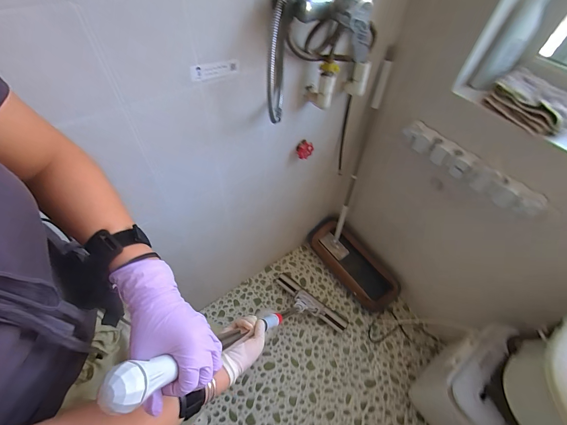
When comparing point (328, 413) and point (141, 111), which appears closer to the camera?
point (141, 111)

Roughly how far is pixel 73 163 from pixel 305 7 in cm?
45.8

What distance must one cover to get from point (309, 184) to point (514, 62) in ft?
2.229

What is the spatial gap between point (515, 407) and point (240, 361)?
757mm

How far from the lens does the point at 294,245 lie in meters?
1.418

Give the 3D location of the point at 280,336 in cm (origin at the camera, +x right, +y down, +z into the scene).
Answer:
(-1.5, 55.3, 118.1)

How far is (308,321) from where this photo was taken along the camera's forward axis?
1217mm

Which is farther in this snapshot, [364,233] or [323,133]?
[364,233]

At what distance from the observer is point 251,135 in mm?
672

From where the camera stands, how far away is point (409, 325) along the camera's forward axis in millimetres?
1205

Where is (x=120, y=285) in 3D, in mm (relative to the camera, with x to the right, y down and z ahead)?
(-177, 80, 287)

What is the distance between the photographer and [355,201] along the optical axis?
1.186m

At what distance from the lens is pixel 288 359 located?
1128mm

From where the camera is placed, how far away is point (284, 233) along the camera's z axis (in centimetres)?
124.3

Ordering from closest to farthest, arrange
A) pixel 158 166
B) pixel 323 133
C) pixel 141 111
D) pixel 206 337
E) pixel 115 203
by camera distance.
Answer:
pixel 206 337
pixel 115 203
pixel 141 111
pixel 158 166
pixel 323 133

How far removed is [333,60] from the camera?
0.635 m

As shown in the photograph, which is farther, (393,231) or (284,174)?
(393,231)

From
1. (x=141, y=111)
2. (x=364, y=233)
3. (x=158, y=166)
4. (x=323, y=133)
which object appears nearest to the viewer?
(x=141, y=111)

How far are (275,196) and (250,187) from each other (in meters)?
0.137

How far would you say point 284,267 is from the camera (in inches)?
53.82

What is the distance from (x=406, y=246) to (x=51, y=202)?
1187 mm

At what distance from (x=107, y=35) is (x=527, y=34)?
93.3cm

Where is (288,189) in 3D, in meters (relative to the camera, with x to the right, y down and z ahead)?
(0.017, -0.084, 0.962)
